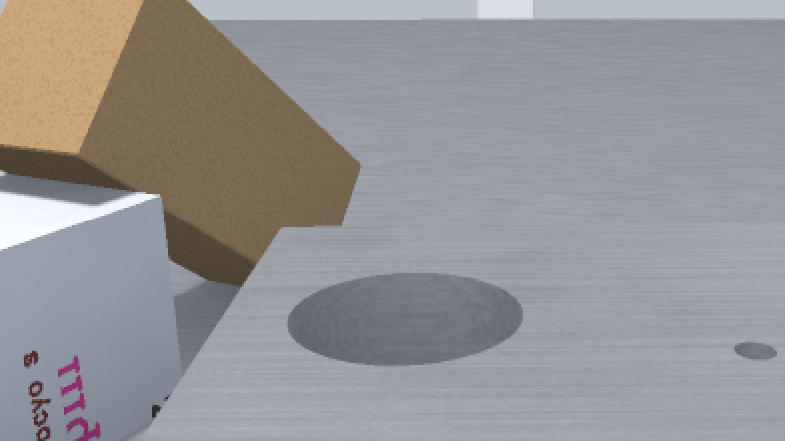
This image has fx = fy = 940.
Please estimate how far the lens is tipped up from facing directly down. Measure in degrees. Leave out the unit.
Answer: 73
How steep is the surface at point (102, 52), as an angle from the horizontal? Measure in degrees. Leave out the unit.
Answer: 52
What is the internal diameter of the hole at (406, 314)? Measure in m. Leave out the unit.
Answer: 0.026
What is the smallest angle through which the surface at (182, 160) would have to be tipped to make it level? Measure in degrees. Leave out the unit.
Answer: 90
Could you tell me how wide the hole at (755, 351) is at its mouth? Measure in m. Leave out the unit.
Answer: 0.004
